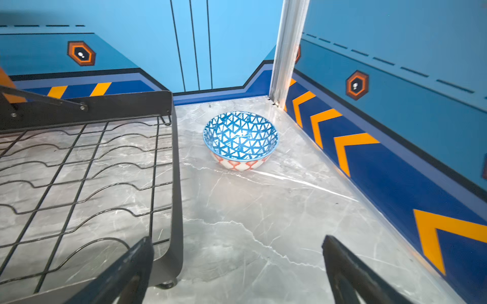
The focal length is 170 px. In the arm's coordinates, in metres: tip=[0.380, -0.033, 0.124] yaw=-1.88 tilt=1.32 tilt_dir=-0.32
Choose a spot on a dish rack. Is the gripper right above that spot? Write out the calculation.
Dish rack: at (90, 183)
Going straight down, the gripper lands at: (231, 295)
Error right in the image ≈ -0.197 m
Error up in the image ≈ 0.113 m
Image right, in the arm's axes = (cos(yaw), sin(yaw)) = (cos(-1.88), sin(-1.88)) = (-0.304, -0.953)
Image up, in the arm's axes = (-sin(yaw), cos(yaw)) = (0.953, -0.304)
Move = error right · image right + error up · image up = -0.197 · (-0.304, -0.953) + 0.113 · (0.953, -0.304) = (0.168, 0.153) m
New position = tip + move = (0.380, -0.033) + (0.168, 0.153) = (0.548, 0.120) m
Length of the move = √(0.168² + 0.153²) = 0.227 m
Lined up (within 0.02 m)? 0.227 ≥ 0.02, so no
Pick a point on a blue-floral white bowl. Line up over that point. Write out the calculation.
Blue-floral white bowl: at (241, 137)
Going straight down, the gripper lands at: (231, 295)
Error right in the image ≈ 0.013 m
Error up in the image ≈ 0.217 m
Image right, in the arm's axes = (cos(yaw), sin(yaw)) = (cos(-1.88), sin(-1.88)) = (-0.304, -0.953)
Image up, in the arm's axes = (-sin(yaw), cos(yaw)) = (0.953, -0.304)
Move = error right · image right + error up · image up = 0.013 · (-0.304, -0.953) + 0.217 · (0.953, -0.304) = (0.203, -0.078) m
New position = tip + move = (0.380, -0.033) + (0.203, -0.078) = (0.583, -0.111) m
Length of the move = √(0.203² + (-0.078)²) = 0.217 m
Lined up before moving (within 0.02 m)? 0.217 ≥ 0.02, so no
